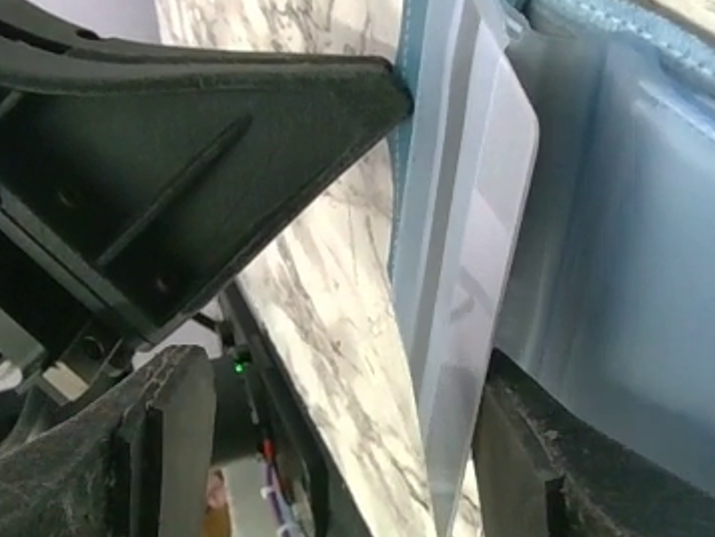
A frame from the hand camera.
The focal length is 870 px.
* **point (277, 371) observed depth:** 18.8 inches
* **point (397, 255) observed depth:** 8.6 inches
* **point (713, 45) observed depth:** 4.3 inches
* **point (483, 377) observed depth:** 5.3 inches
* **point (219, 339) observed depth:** 21.6 inches
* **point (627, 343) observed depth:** 5.3 inches
